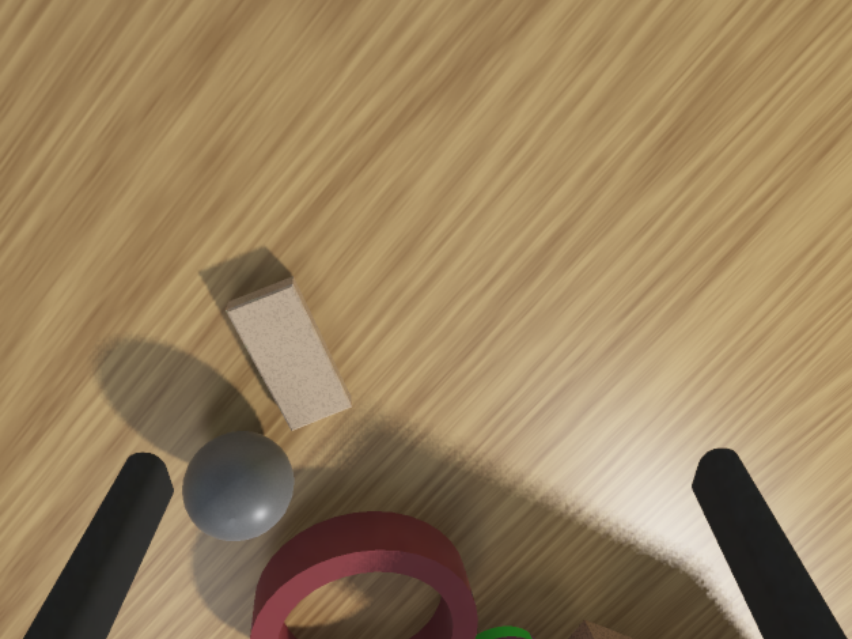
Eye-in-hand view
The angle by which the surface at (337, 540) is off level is 90°.
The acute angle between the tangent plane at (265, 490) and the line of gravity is 47°.
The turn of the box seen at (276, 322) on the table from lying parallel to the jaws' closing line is 71°.
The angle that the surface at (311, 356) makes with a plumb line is 90°.
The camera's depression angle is 66°.
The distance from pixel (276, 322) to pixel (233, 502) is 2.5 inches.
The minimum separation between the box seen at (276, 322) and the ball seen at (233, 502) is 0.3 inches.
